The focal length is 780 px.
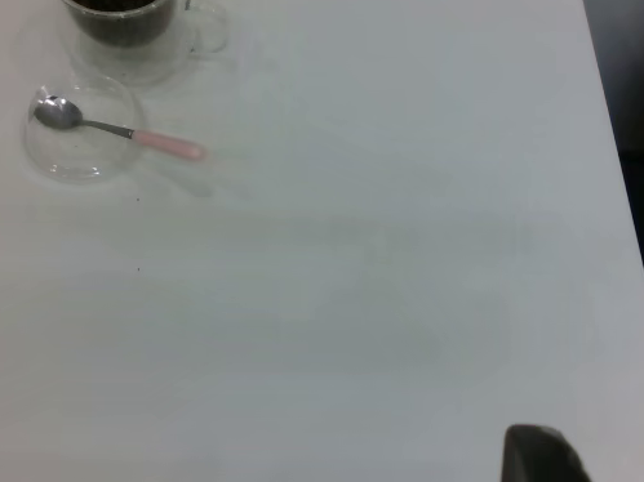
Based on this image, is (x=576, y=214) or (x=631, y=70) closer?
(x=576, y=214)

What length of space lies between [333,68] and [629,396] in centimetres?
31.1

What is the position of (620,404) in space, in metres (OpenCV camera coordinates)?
(0.182, 0.100, 0.485)

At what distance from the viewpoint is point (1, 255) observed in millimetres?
504

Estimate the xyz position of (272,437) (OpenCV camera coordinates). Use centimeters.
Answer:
(-2.9, 11.6, 45.8)

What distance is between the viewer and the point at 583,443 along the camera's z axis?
471 mm

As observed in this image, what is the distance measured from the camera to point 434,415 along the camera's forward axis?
472 millimetres

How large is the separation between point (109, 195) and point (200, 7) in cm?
18.5

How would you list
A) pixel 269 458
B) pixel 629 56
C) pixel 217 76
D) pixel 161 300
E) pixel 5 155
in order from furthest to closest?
1. pixel 629 56
2. pixel 217 76
3. pixel 5 155
4. pixel 161 300
5. pixel 269 458

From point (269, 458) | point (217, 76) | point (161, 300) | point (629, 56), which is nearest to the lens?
point (269, 458)

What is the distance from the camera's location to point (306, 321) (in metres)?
0.50

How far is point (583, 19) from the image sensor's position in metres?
0.65

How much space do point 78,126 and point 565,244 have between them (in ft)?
1.14

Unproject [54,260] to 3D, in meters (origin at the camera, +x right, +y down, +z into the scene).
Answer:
(-0.173, 0.013, 0.505)

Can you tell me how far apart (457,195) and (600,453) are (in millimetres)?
192

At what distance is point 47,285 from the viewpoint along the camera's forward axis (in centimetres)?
49.6

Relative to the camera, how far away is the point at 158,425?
457mm

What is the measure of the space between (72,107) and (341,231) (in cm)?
21.2

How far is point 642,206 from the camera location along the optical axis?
97.9cm

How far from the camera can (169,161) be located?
0.55m

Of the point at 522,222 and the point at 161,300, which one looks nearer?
the point at 161,300

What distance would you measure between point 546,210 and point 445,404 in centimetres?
16.3

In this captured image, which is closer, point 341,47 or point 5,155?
point 5,155
